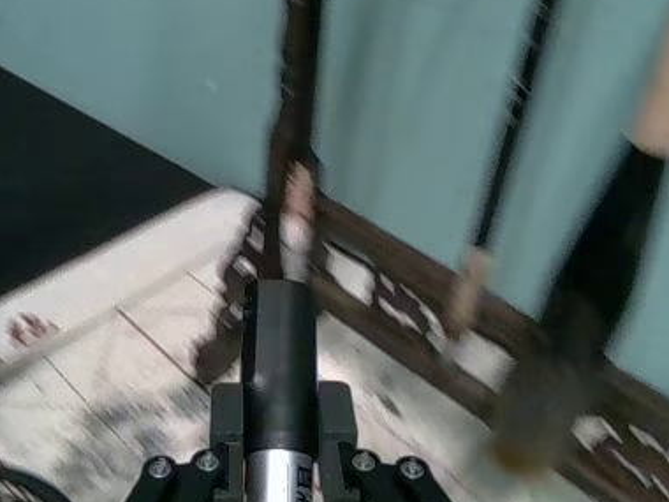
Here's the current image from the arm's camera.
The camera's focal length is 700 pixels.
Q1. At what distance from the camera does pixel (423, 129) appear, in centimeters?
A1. Roughly 52.9 centimeters

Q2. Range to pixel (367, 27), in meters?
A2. Roughly 0.522 meters

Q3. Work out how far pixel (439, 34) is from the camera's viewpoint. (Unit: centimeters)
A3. Roughly 48.5 centimeters

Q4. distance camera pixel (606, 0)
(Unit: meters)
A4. Roughly 0.414 meters

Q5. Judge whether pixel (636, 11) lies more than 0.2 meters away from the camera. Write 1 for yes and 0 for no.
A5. 1

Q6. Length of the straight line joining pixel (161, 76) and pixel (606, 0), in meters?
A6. Roughly 0.439 meters

